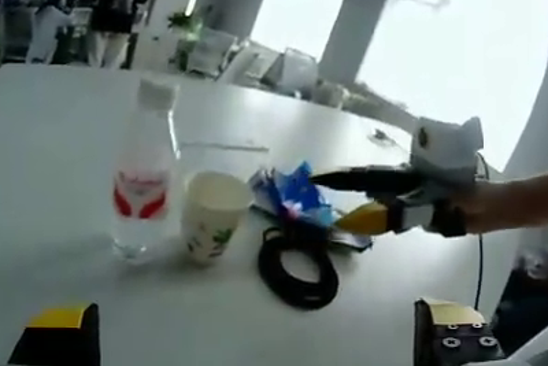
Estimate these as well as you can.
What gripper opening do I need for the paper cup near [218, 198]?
2.2 inches

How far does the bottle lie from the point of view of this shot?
8.6 inches

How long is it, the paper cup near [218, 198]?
3.7 inches

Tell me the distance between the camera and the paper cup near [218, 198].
12.7 inches

